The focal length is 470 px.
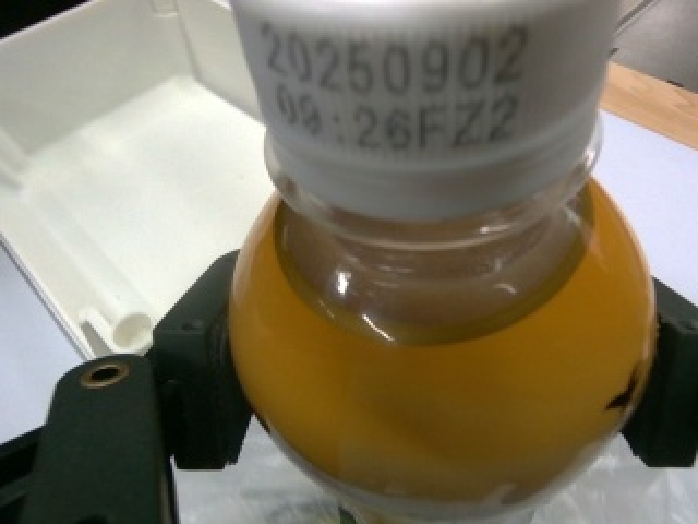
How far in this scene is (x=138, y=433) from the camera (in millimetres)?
60

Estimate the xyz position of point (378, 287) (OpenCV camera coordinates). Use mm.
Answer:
(4, 3, 65)

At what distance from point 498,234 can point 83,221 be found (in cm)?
36.7

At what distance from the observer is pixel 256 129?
0.399 metres

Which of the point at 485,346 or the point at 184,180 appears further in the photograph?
the point at 184,180

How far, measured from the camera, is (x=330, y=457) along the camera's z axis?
0.069 m

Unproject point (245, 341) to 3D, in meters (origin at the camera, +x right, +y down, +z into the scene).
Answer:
(-0.016, 0.013, 0.077)

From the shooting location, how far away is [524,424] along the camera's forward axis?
2.48 inches

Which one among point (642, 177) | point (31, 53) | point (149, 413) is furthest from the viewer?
point (31, 53)

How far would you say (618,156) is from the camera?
0.321 m

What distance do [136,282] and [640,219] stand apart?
0.327 m

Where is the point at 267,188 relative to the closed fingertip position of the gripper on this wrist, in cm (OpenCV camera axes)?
(-7.8, -6.2, 24.1)

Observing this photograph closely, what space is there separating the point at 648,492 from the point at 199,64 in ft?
1.478

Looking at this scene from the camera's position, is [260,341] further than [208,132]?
No

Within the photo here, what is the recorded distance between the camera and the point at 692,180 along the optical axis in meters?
0.298

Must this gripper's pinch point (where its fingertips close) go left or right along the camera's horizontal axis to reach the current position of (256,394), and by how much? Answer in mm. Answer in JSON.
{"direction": "left", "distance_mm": 33}

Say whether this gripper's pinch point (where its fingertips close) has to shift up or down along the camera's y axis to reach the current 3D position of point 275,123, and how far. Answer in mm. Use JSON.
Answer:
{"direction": "up", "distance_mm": 24}

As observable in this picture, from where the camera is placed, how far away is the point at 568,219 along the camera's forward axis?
2.63 inches

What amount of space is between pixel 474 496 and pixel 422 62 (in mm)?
58

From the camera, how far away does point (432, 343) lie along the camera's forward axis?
0.064 m

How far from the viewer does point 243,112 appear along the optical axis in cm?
41.6

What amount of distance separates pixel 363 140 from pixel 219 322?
0.148 feet

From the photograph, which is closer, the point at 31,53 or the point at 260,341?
the point at 260,341

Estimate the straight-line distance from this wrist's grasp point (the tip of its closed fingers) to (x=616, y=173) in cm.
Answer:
27.0

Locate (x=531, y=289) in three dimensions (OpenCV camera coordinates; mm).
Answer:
(26, 4, 65)

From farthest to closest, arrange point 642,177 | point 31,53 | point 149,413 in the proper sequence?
1. point 31,53
2. point 642,177
3. point 149,413
